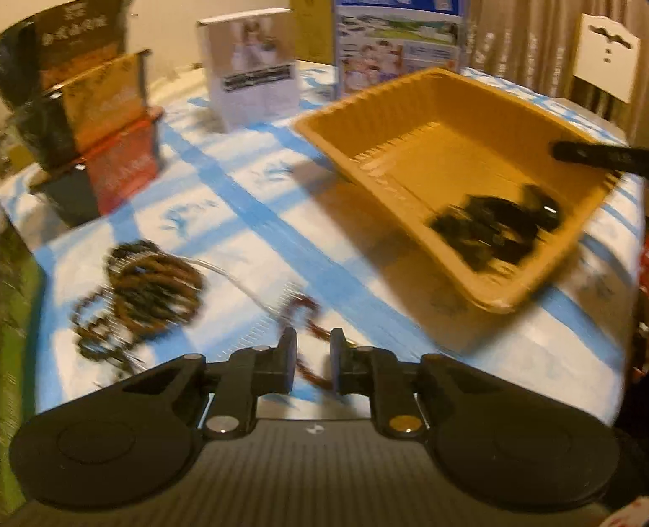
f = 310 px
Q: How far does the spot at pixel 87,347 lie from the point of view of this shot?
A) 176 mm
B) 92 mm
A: A
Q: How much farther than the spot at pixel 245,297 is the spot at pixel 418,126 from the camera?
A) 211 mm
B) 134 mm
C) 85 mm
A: B
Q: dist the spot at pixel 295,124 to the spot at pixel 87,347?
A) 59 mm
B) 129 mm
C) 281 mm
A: C
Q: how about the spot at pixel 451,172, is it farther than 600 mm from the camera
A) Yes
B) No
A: B
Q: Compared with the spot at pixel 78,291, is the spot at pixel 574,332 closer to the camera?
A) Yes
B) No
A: A
